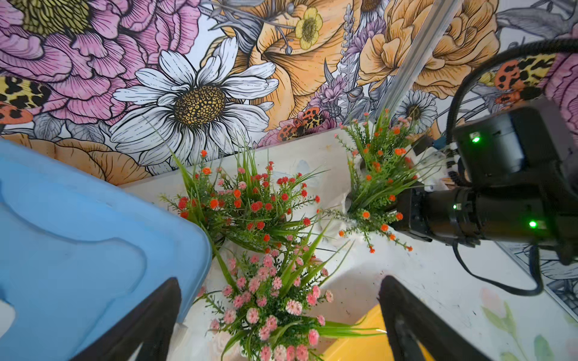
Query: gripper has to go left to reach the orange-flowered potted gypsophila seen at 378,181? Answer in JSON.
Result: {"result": false}
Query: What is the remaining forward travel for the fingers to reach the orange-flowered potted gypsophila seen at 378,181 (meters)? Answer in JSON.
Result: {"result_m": 0.210}
